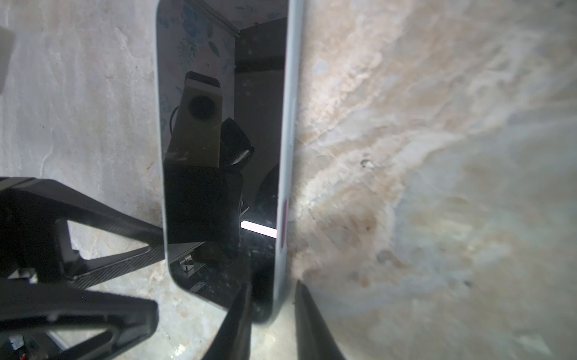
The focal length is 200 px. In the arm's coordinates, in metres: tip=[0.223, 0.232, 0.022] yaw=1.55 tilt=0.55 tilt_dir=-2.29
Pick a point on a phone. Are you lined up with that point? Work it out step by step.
Phone: at (229, 44)
Where the gripper would land: (274, 291)
Error right in the image ≈ -0.021 m
Error up in the image ≈ 0.109 m
Image right, in the arm's axes = (cos(yaw), sin(yaw)) = (cos(1.55), sin(1.55)) = (0.021, 1.000)
Image up, in the arm's axes = (-sin(yaw), cos(yaw)) = (-1.000, 0.021)
Move = error right × image right + error up × image up = -0.021 × (0.021, 1.000) + 0.109 × (-1.000, 0.021) = (-0.109, -0.019) m
Target = tip + move = (0.223, 0.232) + (-0.109, -0.019) = (0.114, 0.213) m
Length of the move = √((-0.109)² + (-0.019)²) = 0.111 m
Lined up (within 0.02 m)? 0.111 ≥ 0.02, so no
